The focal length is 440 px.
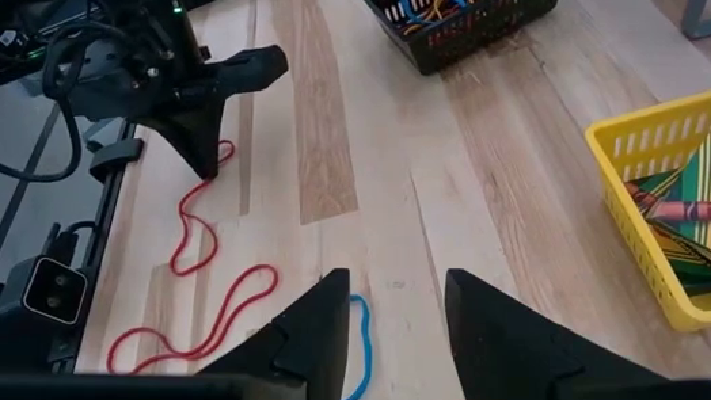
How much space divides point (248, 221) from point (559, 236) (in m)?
0.23

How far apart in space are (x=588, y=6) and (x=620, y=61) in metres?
0.07

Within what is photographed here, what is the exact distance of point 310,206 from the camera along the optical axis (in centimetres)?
34.2

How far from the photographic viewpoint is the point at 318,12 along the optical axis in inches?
19.71

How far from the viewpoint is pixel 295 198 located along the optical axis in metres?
0.35

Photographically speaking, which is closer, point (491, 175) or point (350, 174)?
point (491, 175)

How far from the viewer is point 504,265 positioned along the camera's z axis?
0.881ft

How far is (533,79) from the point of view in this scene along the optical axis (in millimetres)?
346

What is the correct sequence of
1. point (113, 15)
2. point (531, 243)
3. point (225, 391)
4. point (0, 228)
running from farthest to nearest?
point (0, 228), point (113, 15), point (531, 243), point (225, 391)

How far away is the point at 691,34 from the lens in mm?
319

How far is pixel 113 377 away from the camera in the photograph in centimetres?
3.4

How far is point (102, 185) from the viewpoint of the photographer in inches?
17.86

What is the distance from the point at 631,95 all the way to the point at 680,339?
17.4 cm

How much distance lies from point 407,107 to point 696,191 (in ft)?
0.71

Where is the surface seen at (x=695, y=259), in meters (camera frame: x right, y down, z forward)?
(0.173, 0.030, 0.221)

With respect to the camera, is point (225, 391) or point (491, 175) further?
point (491, 175)

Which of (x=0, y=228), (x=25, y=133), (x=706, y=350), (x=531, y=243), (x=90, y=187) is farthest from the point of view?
(x=25, y=133)

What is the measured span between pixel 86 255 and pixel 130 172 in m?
0.10

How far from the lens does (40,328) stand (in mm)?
316

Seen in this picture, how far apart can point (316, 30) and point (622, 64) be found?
0.976 ft

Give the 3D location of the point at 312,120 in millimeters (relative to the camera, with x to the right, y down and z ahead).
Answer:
(-39, -72, 399)

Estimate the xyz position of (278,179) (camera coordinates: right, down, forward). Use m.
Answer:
(-0.064, -0.017, 0.370)

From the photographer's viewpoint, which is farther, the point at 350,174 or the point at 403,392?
the point at 350,174
